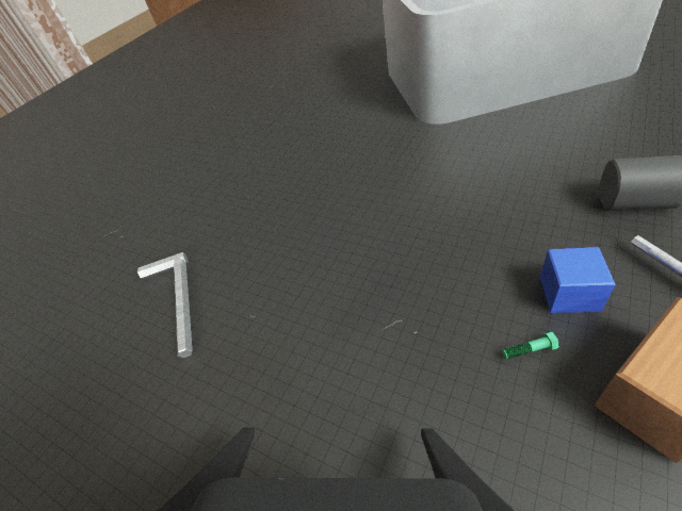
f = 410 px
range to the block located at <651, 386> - 5.9 inches
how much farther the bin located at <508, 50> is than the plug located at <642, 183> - 3.2 inches
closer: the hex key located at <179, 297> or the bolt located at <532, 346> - The bolt
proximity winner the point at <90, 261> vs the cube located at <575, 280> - The cube located at <575, 280>
